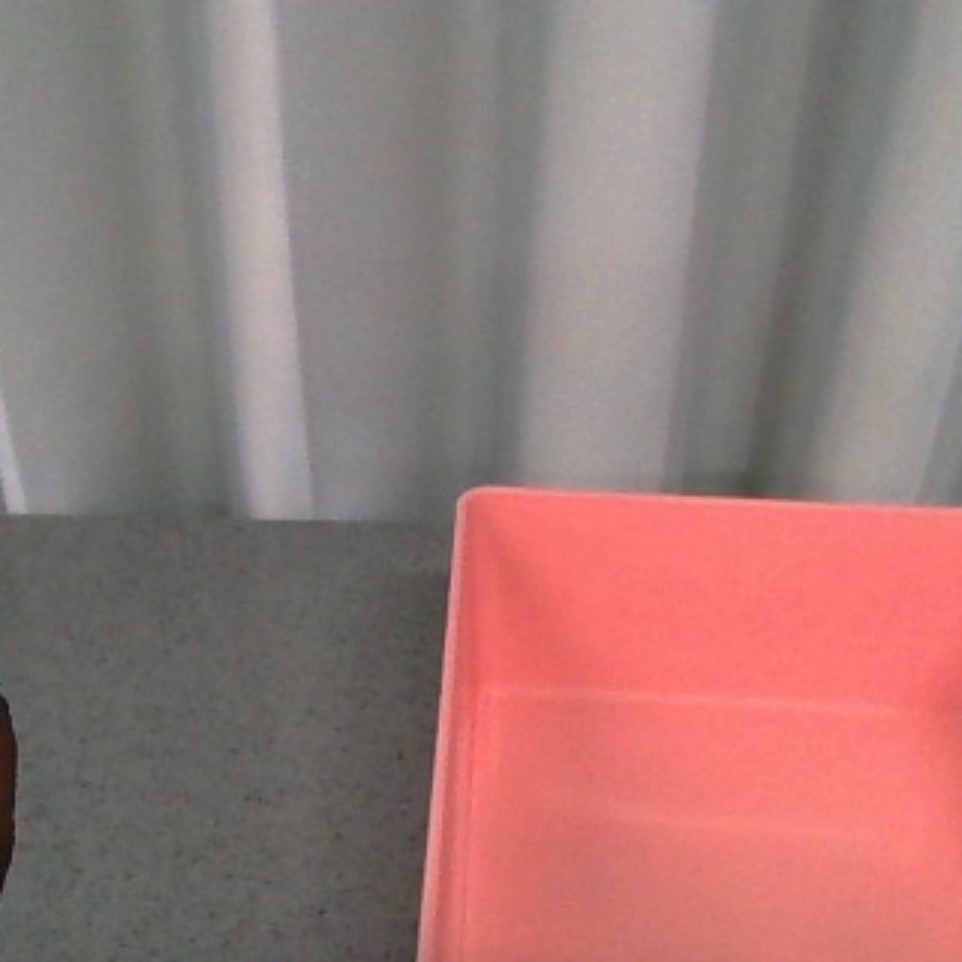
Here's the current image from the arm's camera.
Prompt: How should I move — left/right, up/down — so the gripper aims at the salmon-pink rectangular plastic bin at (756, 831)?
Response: The planar move that aligns the end effector with the salmon-pink rectangular plastic bin at (756, 831) is 5.4 in right and 11.9 in down.

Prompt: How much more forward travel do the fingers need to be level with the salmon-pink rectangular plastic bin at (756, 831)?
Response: Along where the gripper points, the separation between its tips and the salmon-pink rectangular plastic bin at (756, 831) is 10.3 in.

